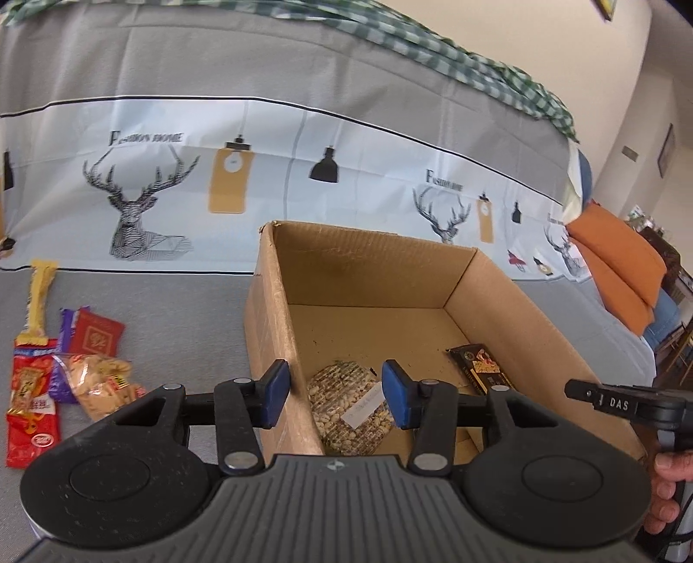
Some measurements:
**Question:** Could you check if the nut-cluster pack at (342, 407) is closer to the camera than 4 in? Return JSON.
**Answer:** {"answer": false}

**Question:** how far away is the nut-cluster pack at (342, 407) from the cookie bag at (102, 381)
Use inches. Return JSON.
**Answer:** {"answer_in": 8}

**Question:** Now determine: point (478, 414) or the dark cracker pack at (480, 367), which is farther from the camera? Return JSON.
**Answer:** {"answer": "dark cracker pack at (480, 367)"}

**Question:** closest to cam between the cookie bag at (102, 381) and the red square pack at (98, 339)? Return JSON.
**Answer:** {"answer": "cookie bag"}

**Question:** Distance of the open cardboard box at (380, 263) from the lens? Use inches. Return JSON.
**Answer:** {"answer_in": 13}

